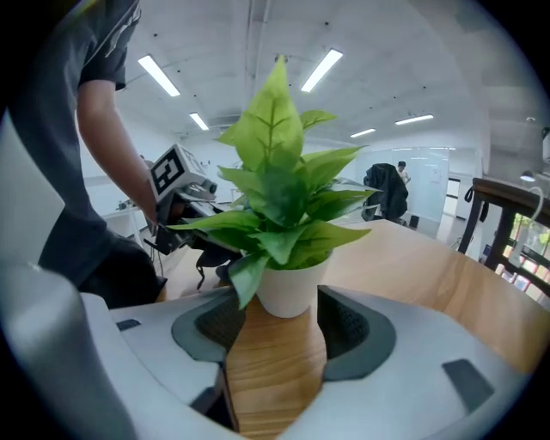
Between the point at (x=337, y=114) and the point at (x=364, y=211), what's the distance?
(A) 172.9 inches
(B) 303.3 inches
A

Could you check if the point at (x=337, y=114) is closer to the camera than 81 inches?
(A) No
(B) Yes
A

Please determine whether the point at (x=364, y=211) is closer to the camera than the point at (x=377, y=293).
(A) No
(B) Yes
A

